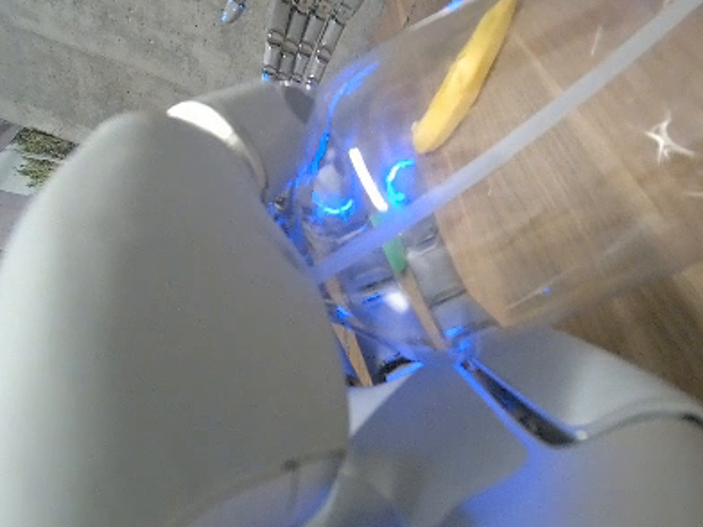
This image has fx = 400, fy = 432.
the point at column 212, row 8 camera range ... 95.5 centimetres
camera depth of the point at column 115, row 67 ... 97.7 centimetres
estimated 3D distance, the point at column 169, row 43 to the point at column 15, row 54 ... 36.3 centimetres
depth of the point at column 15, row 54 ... 93.7 centimetres
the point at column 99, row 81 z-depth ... 98.5 centimetres
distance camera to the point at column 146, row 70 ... 98.9 centimetres
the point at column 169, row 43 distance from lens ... 97.2 centimetres
